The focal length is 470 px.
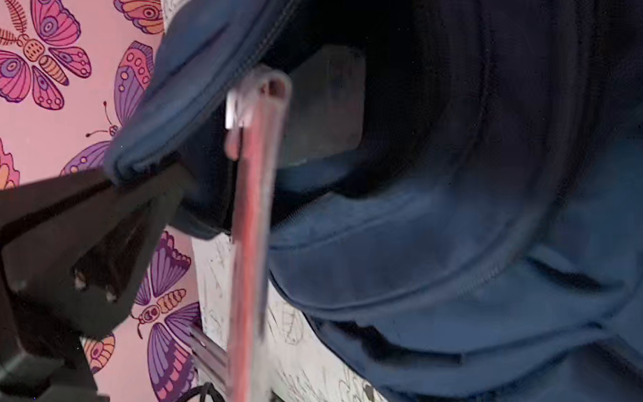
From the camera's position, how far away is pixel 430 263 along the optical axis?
0.160 m

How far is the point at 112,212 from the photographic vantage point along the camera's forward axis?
0.572 feet

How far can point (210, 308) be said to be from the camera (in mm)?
716

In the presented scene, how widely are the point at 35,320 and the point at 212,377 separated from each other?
62.7 cm

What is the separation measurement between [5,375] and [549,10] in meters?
0.194

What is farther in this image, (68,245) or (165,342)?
(165,342)

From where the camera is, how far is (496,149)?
147 millimetres

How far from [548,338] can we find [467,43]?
0.093m

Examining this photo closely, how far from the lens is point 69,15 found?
27.41 inches

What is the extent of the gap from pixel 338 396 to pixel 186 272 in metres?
0.452

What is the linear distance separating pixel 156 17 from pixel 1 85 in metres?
0.275

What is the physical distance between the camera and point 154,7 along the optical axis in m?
0.774

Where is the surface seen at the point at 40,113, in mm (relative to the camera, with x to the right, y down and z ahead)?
(-443, -129, 677)

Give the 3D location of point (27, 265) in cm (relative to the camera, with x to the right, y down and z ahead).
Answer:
(-10.7, 2.2, 15.9)

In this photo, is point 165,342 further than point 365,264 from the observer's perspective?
Yes

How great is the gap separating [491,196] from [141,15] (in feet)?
2.528

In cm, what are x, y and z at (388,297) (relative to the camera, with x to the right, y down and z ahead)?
(2.2, 3.1, 17.5)

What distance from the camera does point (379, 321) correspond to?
7.63 inches

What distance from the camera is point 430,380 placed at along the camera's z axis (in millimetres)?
196

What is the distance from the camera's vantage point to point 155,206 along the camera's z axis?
0.636 feet
